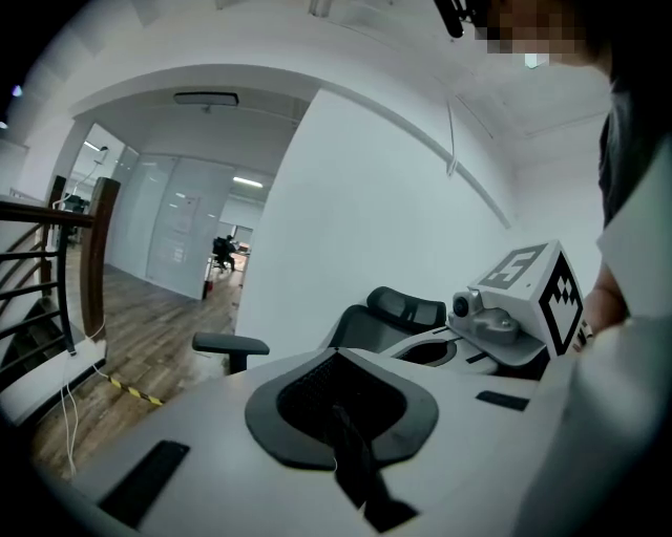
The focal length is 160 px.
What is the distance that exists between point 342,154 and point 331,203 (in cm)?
28.4

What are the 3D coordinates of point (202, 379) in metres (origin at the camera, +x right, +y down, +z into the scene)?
(-1.058, 0.880, 0.900)

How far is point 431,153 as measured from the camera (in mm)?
853

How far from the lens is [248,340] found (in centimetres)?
48.2

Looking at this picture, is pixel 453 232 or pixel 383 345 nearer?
pixel 383 345

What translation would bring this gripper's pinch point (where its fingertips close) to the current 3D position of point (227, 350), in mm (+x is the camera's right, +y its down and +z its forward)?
(-319, 183, 273)

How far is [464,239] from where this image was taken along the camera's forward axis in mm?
989

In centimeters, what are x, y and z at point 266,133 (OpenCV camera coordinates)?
(-101.9, -206.2, 184.5)

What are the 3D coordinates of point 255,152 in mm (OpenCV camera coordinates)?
(-1260, -1901, 2062)

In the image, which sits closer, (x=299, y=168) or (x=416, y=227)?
(x=299, y=168)

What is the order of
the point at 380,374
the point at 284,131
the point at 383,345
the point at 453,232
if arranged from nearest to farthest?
the point at 380,374
the point at 383,345
the point at 453,232
the point at 284,131

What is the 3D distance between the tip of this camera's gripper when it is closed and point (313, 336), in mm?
697

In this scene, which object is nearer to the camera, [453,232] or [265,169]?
[453,232]

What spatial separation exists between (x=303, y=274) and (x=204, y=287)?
2.674 metres

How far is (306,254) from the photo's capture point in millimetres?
702

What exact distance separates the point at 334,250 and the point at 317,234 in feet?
0.349

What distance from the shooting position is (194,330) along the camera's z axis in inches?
56.42

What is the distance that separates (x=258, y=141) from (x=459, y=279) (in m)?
3.087

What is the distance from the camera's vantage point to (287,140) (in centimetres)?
197.3

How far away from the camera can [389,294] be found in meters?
0.750

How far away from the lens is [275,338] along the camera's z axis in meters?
0.694

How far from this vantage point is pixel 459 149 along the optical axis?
2.841ft

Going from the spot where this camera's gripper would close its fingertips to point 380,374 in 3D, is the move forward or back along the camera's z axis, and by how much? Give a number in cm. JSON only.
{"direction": "back", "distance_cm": 4.2}

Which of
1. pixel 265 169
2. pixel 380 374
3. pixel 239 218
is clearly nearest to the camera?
pixel 380 374

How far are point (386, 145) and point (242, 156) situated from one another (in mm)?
2531

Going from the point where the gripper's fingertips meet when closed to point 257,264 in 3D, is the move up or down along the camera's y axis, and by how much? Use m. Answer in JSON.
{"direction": "up", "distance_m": 0.076}

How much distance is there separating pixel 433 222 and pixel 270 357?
1.203 meters
